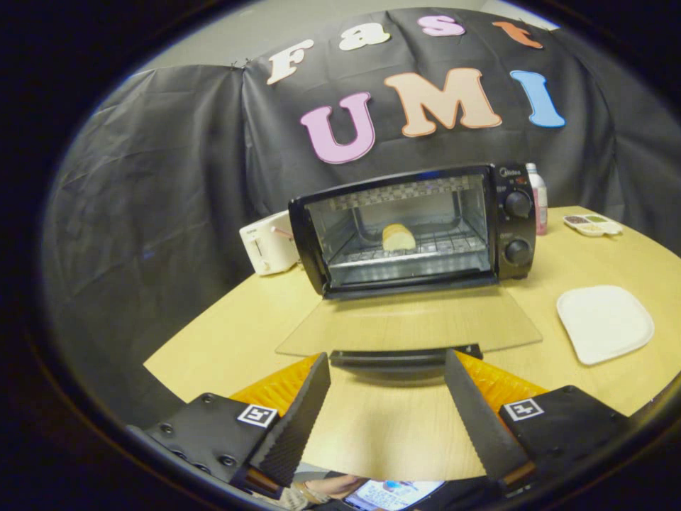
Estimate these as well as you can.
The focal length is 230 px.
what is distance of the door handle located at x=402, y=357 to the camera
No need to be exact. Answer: 177 mm
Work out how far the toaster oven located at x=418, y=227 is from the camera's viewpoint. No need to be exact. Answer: 503 mm
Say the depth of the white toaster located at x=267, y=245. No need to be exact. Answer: 623 mm
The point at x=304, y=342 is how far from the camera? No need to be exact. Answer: 297 mm
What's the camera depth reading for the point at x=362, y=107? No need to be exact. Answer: 687 mm
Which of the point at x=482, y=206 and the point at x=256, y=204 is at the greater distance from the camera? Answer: The point at x=256, y=204
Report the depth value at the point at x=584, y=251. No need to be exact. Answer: 273 mm
